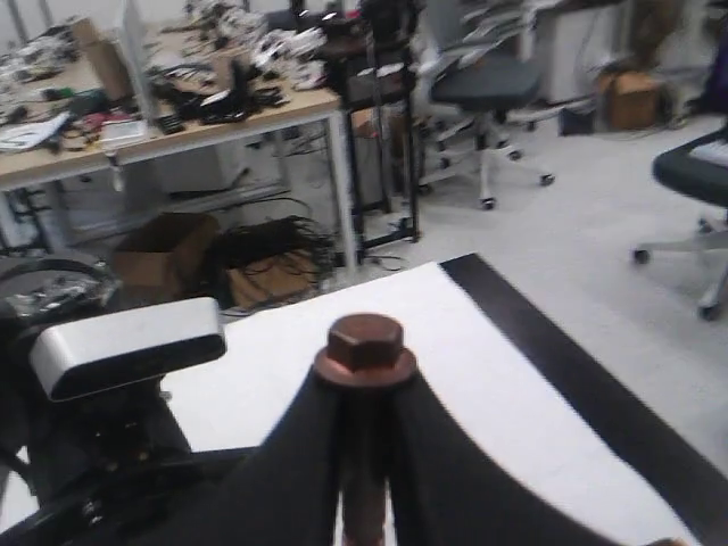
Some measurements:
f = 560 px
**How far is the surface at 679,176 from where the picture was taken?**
2.0 m

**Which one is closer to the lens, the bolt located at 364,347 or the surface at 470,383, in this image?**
the bolt located at 364,347

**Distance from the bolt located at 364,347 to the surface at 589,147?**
3.5 m

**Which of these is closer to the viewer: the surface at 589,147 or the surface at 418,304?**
the surface at 418,304

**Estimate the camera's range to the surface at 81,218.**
3.1 m

